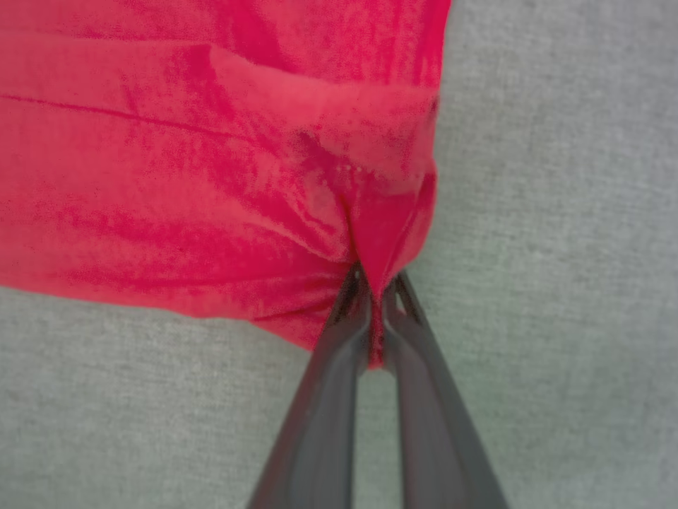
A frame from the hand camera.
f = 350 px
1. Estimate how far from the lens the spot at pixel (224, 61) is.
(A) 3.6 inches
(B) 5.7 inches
(A) 3.6 inches
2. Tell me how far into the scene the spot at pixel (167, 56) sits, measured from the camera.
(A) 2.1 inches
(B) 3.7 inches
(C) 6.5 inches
(B) 3.7 inches
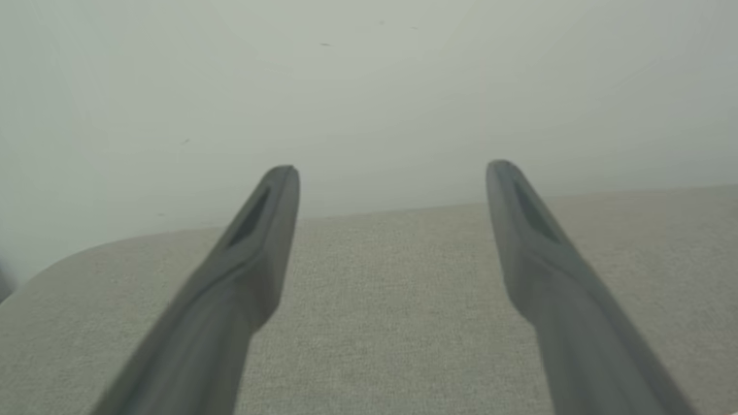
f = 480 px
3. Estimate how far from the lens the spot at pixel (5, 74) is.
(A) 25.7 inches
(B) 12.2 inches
(A) 25.7 inches
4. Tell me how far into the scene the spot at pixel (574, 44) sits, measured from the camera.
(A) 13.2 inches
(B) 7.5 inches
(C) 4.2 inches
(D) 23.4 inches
(D) 23.4 inches
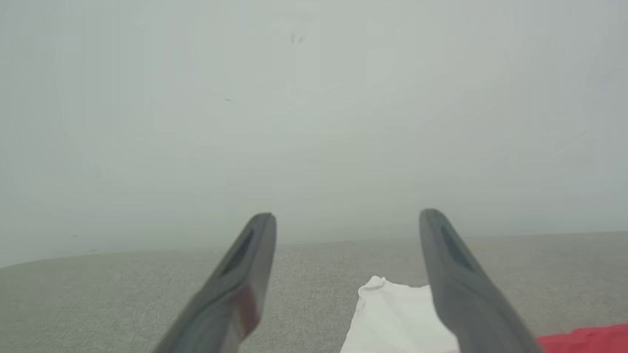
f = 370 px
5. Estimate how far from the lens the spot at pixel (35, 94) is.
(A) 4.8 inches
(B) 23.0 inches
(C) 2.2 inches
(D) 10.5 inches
(B) 23.0 inches
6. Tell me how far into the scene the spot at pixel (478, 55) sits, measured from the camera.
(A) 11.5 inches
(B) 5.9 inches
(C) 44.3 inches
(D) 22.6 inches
(D) 22.6 inches
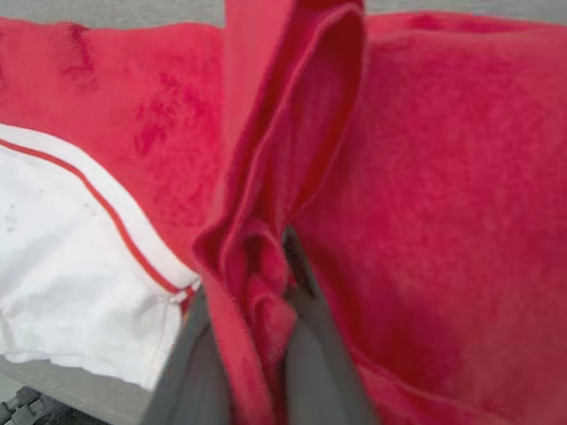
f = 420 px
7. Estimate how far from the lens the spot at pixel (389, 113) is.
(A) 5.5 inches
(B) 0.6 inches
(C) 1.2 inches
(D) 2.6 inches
(A) 5.5 inches
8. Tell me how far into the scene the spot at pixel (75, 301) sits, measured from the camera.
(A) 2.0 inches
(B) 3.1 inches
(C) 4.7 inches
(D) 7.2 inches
(D) 7.2 inches
